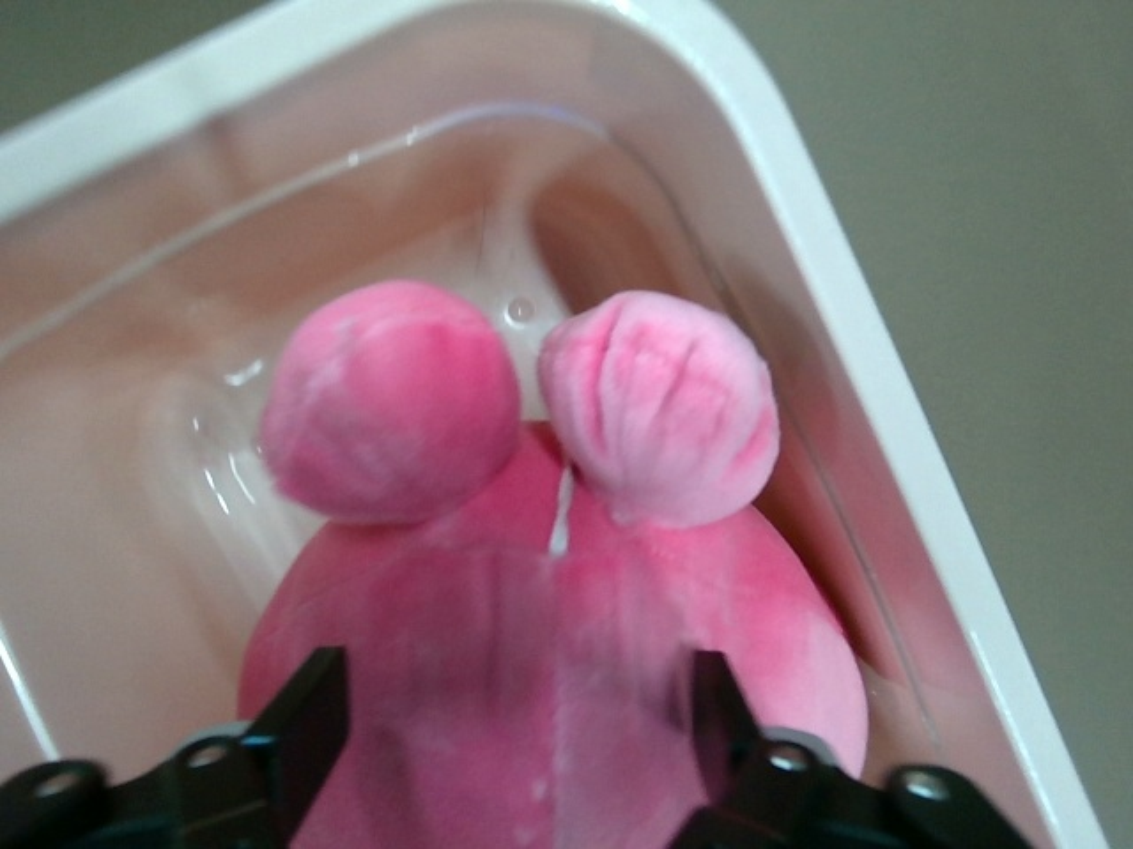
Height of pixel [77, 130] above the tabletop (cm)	13.4
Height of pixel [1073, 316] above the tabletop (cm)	0.0
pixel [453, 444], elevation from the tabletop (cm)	11.4
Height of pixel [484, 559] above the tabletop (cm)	11.1
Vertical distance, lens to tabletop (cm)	27.7
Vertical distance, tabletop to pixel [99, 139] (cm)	13.3
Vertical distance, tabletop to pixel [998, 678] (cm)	13.8
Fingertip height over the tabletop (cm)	12.1
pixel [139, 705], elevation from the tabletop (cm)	5.2
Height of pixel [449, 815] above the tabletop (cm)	13.2
